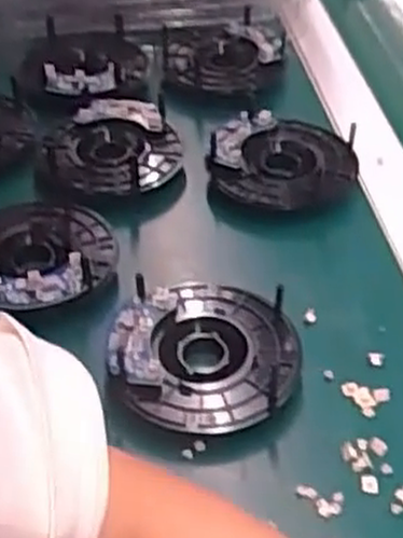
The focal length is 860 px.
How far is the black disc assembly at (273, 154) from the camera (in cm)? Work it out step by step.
Edge pixels: (209, 149), (358, 174)
Real span ~ 10.1 cm
Span in the image = sqrt((358 - 209)**2 + (174 - 149)**2) = 151 px
Distance from the camera = focal length * real span / span in the image = 860 * 10.1 / 151 = 57.5 cm
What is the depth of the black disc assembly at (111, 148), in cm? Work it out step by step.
Edge pixels: (40, 150), (183, 150)
Real span ~ 9.9 cm
Span in the image = 183 - 40 = 143 px
Distance from the camera = focal length * real span / span in the image = 860 * 9.9 / 143 = 59.5 cm
